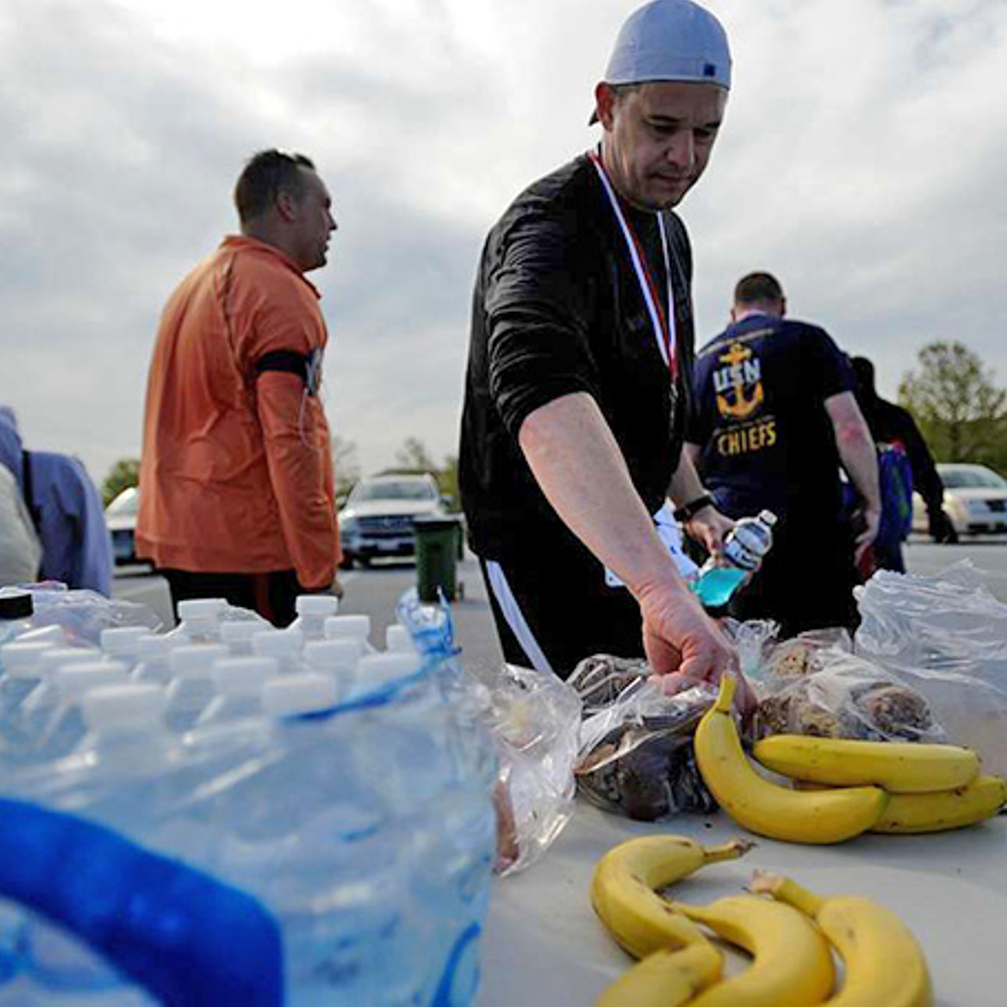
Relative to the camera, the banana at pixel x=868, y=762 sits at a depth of 819 mm.
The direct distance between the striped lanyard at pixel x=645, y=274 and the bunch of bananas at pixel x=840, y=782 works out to 588 mm.
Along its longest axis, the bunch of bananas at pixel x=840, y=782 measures 227 mm.
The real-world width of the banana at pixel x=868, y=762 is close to 31 mm.
